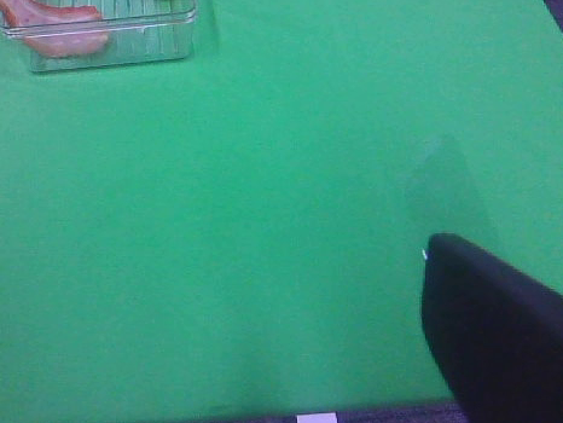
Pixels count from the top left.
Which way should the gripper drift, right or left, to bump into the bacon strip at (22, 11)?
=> left
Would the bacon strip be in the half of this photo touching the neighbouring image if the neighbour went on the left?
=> yes
